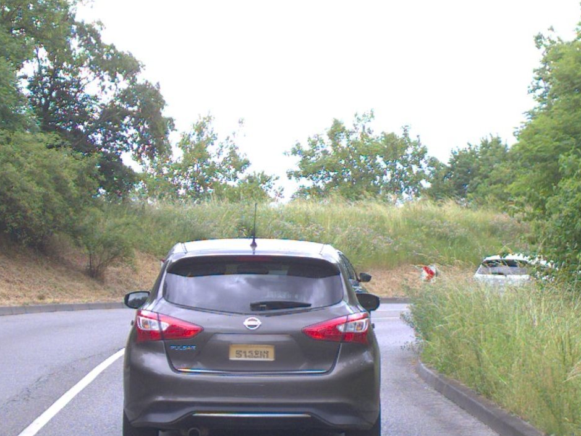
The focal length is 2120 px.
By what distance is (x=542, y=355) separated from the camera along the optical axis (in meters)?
17.9

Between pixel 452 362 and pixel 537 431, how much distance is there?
7.68m

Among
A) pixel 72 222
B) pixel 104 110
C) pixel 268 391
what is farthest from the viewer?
pixel 104 110

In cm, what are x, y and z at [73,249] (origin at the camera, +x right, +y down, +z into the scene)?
(-537, 78, 5231)

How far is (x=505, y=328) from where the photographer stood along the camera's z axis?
813 inches

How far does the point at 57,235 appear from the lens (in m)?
52.0

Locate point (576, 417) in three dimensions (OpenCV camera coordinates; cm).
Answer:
(198, 138, 1472)

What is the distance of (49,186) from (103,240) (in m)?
3.67

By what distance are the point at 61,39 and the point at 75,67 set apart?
4.12 metres

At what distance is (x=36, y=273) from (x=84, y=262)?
390 cm

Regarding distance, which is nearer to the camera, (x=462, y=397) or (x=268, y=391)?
(x=268, y=391)

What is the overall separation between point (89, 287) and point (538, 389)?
110ft

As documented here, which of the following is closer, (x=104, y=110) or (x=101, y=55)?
(x=101, y=55)

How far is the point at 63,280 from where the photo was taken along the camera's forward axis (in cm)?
4914

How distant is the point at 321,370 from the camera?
13.6 meters

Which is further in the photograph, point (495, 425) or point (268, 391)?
point (495, 425)

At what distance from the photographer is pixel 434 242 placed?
6837 cm

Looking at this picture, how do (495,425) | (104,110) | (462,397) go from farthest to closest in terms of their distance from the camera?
(104,110)
(462,397)
(495,425)

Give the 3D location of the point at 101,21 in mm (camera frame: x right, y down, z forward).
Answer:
(-5301, -5496, 59550)

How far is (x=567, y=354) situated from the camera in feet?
53.0

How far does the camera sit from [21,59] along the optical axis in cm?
5086

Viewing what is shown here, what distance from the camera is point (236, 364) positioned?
13.6 m

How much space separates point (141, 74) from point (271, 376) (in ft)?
158
